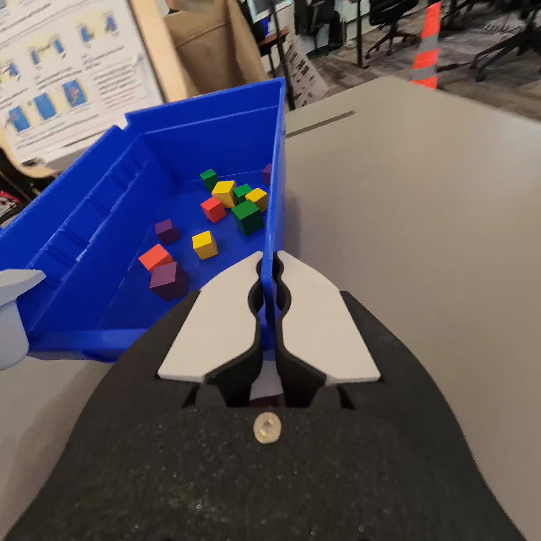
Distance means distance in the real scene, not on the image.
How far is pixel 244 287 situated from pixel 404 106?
1.651ft

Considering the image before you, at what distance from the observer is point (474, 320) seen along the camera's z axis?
0.16 metres

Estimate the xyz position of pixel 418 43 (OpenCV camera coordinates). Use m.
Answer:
(2.128, -3.272, 3.268)

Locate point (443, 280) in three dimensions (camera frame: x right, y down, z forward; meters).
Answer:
(0.138, 0.008, 0.181)

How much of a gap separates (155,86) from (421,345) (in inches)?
18.35

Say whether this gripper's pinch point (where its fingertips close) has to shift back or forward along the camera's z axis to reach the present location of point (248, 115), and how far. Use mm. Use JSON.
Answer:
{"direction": "forward", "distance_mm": 141}

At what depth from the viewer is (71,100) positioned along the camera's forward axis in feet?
1.16

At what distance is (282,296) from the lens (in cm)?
9.8

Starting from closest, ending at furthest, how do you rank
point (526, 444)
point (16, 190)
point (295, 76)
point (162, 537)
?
point (162, 537)
point (526, 444)
point (16, 190)
point (295, 76)

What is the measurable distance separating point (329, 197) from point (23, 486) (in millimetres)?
395

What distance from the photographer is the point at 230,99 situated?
0.904ft

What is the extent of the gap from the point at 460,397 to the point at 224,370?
0.487ft

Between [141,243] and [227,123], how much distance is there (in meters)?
0.19

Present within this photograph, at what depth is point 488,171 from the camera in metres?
0.24

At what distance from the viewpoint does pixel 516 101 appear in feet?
5.29

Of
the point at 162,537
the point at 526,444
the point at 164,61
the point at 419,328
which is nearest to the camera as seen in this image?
the point at 162,537

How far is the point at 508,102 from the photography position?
162.7 centimetres

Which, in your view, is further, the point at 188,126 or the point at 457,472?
the point at 188,126

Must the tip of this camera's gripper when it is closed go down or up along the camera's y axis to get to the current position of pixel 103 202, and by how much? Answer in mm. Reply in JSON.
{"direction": "up", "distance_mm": 64}

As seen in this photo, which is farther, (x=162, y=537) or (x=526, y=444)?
(x=526, y=444)

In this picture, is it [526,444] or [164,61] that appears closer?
[526,444]

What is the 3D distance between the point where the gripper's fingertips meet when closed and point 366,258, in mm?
119

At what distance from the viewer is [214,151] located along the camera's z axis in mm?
323

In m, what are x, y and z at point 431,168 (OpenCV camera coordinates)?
(0.195, -0.124, 0.275)

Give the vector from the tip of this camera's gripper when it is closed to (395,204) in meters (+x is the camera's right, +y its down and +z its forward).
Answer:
(0.140, -0.064, 0.110)

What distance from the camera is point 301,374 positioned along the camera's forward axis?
6.8cm

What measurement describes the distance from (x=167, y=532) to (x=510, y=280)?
9.21 inches
